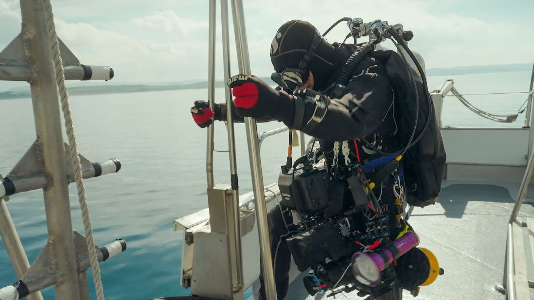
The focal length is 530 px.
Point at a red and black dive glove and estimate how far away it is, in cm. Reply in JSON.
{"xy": [253, 96], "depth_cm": 157.5}
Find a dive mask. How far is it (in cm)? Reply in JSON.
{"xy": [297, 73], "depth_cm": 196.3}
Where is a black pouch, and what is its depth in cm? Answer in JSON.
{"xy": [305, 190], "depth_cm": 200.7}
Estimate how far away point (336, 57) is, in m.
2.149
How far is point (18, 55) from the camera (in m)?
1.445
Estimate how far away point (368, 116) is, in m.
1.831
